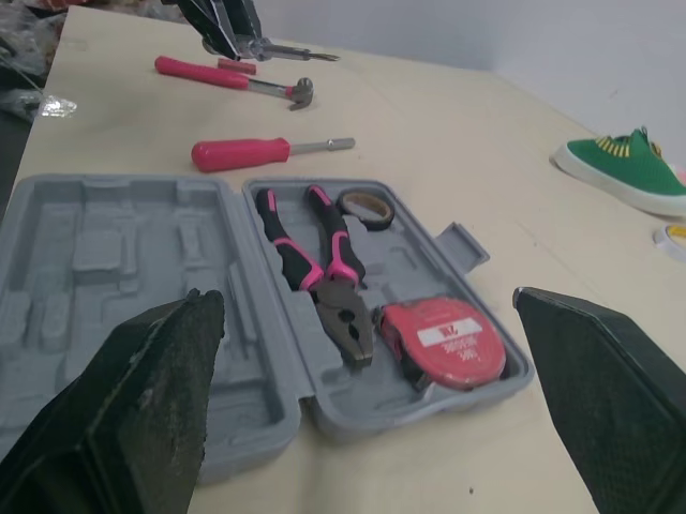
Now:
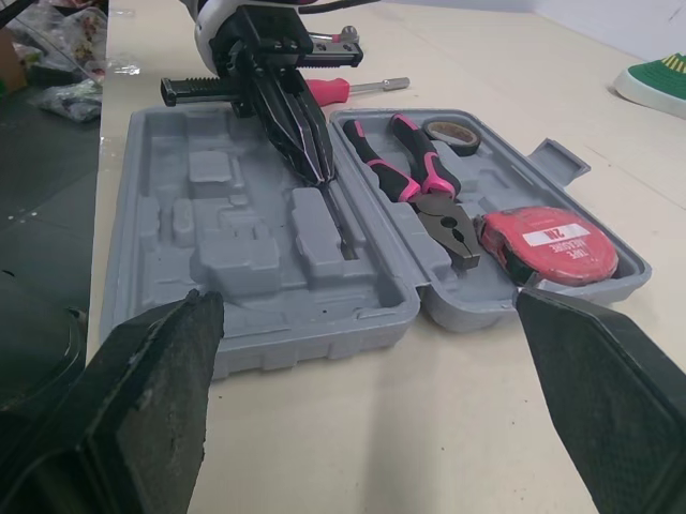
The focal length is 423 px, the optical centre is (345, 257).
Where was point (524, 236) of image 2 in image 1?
[419, 333]
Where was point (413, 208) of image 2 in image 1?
[312, 298]
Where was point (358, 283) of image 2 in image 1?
[245, 388]
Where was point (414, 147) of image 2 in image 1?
[326, 222]
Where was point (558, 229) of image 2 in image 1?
[453, 325]
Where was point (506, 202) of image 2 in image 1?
[407, 292]
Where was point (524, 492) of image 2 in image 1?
out of view
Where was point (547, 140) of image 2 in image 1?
[453, 224]
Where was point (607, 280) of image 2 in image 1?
[492, 383]
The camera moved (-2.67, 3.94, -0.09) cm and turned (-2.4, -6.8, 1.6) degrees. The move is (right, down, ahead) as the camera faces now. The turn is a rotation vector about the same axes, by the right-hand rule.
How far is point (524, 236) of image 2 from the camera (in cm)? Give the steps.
Match in image 1: (419, 333)
Lens distortion: small
With the camera's turn undone = (419, 333) rotated by (2.4, 6.8, -1.6) degrees = (473, 314)
Parallax in y = 314 - 236 = 78 px
Pixels from centre = 314 - 257 = 57 px
Depth = (focal length * move down - pixels from centre * move ahead) / parallax = (423 * 3.94 - 57 * (-0.09)) / 78 = (1666.62 - (-5.13)) / 78 = 1671.75 / 78 = 21.4 cm
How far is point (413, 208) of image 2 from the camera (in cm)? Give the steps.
Match in image 1: (312, 298)
Lens distortion: small
With the camera's turn undone = (312, 298) rotated by (2.4, 6.8, -1.6) degrees = (363, 280)
Parallax in y = 280 - 208 = 72 px
Pixels from centre = 280 - 257 = 23 px
Depth = (focal length * move down - pixels from centre * move ahead) / parallax = (423 * 3.94 - 23 * (-0.09)) / 72 = (1666.62 - (-2.07)) / 72 = 1668.69 / 72 = 23.2 cm
